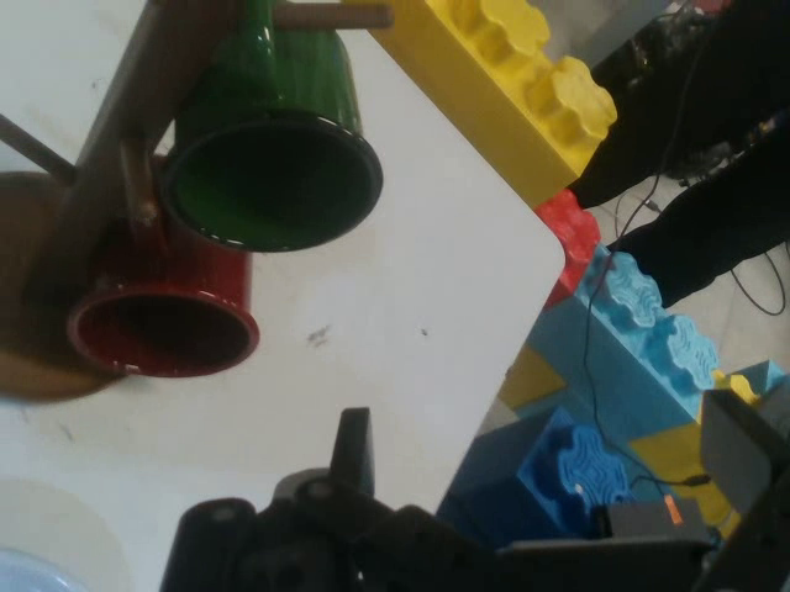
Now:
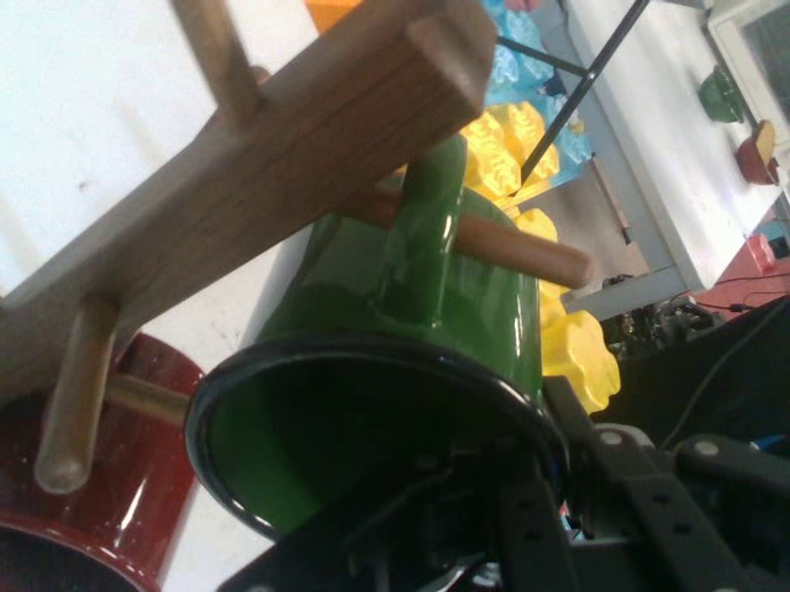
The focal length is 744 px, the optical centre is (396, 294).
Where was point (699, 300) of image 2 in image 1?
[704, 9]
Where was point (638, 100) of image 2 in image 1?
out of view
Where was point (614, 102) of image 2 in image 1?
out of view
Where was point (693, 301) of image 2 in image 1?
[700, 12]
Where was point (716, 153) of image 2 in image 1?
out of view
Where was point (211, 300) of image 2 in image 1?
hidden
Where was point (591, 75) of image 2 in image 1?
out of view
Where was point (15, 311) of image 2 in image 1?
[89, 164]
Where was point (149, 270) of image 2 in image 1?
[150, 106]
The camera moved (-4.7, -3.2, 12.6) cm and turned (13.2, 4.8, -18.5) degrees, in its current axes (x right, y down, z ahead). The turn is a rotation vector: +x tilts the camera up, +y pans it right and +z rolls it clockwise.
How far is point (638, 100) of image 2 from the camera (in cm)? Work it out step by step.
Same point in image 1: out of view, so can't triangulate
Depth ≈ 140.9 cm
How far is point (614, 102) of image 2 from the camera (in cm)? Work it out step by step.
Same point in image 1: out of view, so can't triangulate
Depth ≈ 128.7 cm
